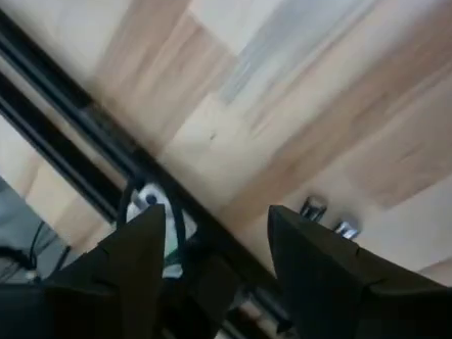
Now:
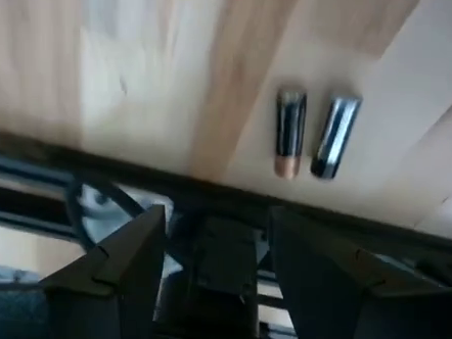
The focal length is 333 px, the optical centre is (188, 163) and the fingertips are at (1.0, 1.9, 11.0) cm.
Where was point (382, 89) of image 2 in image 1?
[377, 233]
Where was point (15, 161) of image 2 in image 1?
[110, 142]
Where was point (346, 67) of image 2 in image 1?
[359, 205]
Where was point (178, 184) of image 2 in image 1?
[207, 219]
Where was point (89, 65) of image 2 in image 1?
[198, 114]
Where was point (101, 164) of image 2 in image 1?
[163, 176]
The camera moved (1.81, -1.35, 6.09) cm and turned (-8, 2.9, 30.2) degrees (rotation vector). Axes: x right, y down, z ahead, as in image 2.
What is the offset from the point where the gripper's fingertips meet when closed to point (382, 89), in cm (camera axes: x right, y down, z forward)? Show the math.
Same point in image 1: (377, 233)
Lens distortion: small
With the camera's turn undone = (377, 233) rotated by (8, -2.9, -30.2) degrees = (354, 90)
Shift in x = 354 - 382 = -28 px
Pixels from centre = 354 - 188 = 166 px
Depth = (focal length * move right - pixels from centre * move ahead) / shift = (333 * 1.81 - 166 * 6.09) / (-28) = (602.73 - 1010.94) / (-28) = -408.21 / (-28) = 14.6 cm
Right of the camera ≈ 8.7 cm
Down from the camera ≈ -3.3 cm
Offset = (right, down, depth) - fingertips = (8.7, -3.3, 14.6) - (1.0, 1.9, 11.0) = (7.7, -5.2, 3.6) cm
Between the fingers? no
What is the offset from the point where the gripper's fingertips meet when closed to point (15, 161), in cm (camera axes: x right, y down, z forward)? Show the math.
Same point in image 1: (110, 142)
Lens distortion: small
With the camera's turn undone = (110, 142) rotated by (8, -2.9, -30.2) degrees = (80, 144)
Shift in x = 80 - 15 = 65 px
Pixels from centre = 80 - 188 = -108 px
Depth = (focal length * move right - pixels from centre * move ahead) / shift = (333 * 1.81 - (-108) * 6.09) / 65 = (602.73 - (-657.72)) / 65 = 1260.45 / 65 = 19.4 cm
Right of the camera = (x - centre x) * depth / focal length = (15 - 188) * 19.4 / 333 = -10.1 cm
Down from the camera = (y - centre y) * depth / focal length = (161 - 163) * 19.4 / 333 = -0.1 cm
Offset = (right, down, depth) - fingertips = (-10.1, -0.1, 19.4) - (1.0, 1.9, 11.0) = (-11.1, -2.0, 8.4) cm
Between the fingers? no
